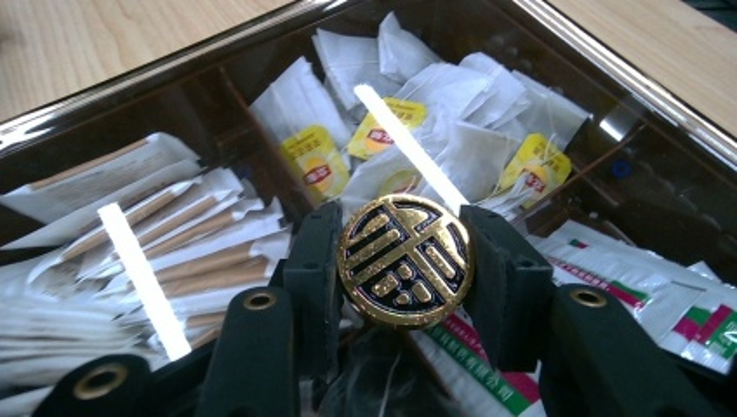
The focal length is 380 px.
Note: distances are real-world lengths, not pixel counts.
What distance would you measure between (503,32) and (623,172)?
0.084 meters

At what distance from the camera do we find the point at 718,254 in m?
0.145

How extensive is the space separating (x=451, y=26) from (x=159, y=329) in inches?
7.38

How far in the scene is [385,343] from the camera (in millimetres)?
117

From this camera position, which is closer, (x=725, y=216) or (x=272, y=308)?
(x=272, y=308)

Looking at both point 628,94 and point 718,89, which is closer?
point 628,94

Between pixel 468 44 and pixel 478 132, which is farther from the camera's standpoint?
pixel 468 44

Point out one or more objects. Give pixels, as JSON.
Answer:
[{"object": "gold-and-black round knob", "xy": [404, 261]}]

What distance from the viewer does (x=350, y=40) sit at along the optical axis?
183 millimetres

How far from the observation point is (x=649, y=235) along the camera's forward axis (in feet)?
0.543

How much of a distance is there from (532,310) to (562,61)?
13.4 cm

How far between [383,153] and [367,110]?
4.1cm

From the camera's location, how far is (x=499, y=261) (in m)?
0.074

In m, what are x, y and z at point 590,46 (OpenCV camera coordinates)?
(0.093, -0.068, 0.156)

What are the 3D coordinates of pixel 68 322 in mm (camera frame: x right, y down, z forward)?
(-95, 36, 119)

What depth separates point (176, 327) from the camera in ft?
0.377

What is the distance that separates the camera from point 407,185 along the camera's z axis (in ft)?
0.476

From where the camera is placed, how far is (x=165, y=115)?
0.534ft
